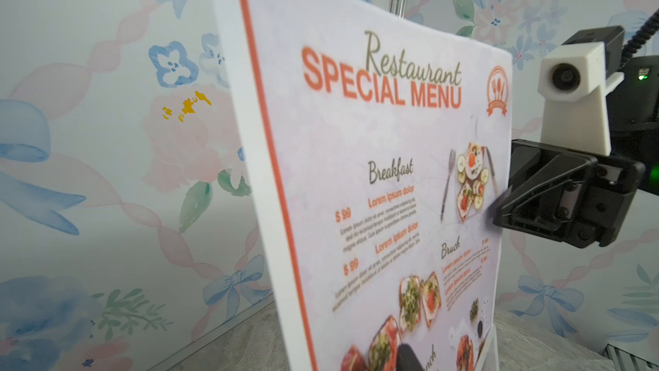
1. For the menu, what's the left/right correction for the gripper, in inches? Just the number. Count right as positive.
0.2
2. In the direction the gripper is pointing, how far off is the menu, in inches? Just the number.
1.1
3. In the gripper frame, where vertically is the menu compared with the gripper's line of pointing, in inches? Just the number. Count up as positive.
3.0
